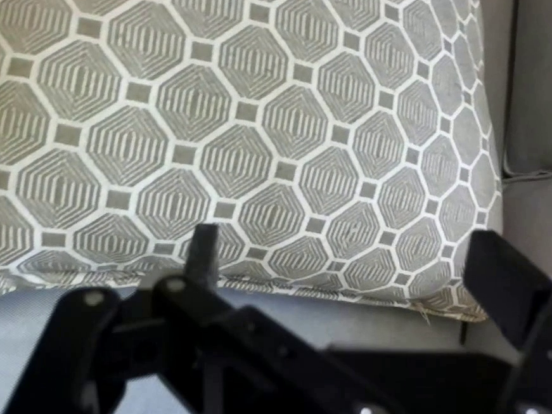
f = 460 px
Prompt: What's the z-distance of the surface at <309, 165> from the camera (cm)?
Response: Estimated at 30.8 centimeters.

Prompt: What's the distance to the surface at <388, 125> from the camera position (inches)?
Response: 13.2 inches.

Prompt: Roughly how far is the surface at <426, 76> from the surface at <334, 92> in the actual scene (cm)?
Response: The distance is about 8.9 centimeters.

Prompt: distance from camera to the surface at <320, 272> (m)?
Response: The surface at <320, 272> sits about 0.341 meters away.

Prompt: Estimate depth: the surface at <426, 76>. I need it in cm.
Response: It's 35.7 centimeters away.

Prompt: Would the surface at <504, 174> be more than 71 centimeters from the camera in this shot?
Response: nope

